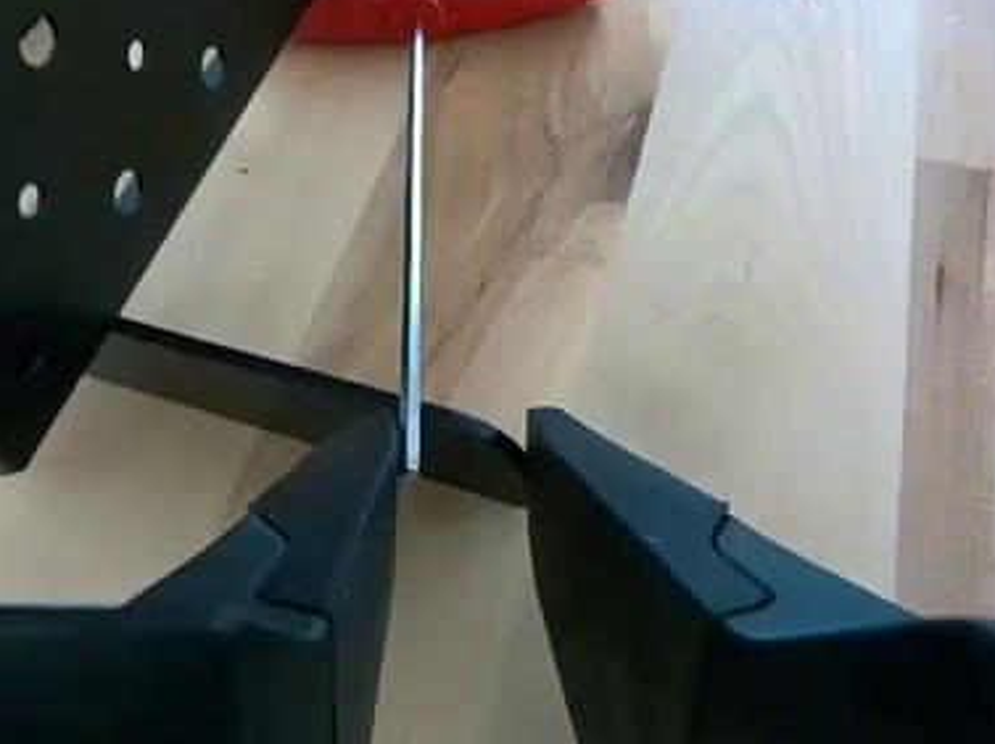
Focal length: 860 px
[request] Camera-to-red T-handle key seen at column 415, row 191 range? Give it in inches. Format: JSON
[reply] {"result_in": 6}
